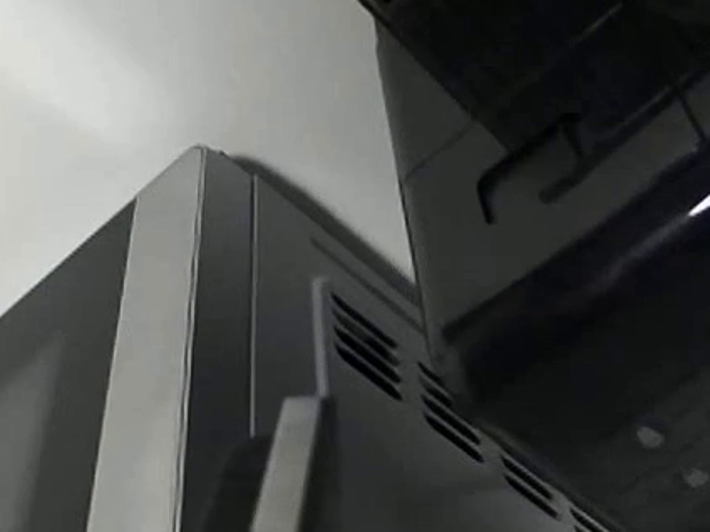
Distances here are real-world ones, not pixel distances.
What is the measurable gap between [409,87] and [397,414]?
0.145m

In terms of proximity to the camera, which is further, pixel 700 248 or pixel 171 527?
pixel 171 527

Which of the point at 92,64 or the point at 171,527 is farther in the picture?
the point at 92,64

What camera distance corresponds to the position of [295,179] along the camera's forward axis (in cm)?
48.1

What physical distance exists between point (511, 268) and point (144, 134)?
0.256 m

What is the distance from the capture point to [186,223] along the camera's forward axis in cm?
41.0

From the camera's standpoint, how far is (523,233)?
0.811 ft

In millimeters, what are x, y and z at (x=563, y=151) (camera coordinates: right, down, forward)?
(47, -26, 255)

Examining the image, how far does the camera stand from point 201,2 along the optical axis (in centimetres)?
43.3

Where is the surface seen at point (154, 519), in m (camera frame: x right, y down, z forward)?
(-0.052, 0.067, 0.305)

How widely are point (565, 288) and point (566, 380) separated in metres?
0.020

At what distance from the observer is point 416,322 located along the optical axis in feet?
1.613

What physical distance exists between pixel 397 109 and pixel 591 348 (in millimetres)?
113

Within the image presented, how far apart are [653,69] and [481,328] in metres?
0.069

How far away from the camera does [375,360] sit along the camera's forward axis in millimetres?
437

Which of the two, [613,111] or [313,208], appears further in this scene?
[313,208]

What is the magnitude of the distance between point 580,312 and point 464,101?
0.283 feet

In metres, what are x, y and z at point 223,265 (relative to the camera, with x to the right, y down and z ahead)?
(-0.044, 0.000, 0.395)

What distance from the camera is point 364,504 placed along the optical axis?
1.193 feet

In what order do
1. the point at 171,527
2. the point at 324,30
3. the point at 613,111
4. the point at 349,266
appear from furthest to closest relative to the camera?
the point at 349,266
the point at 324,30
the point at 171,527
the point at 613,111

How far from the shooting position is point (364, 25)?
1.447 ft

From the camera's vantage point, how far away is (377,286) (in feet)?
1.592

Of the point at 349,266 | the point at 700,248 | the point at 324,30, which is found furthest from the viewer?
the point at 349,266
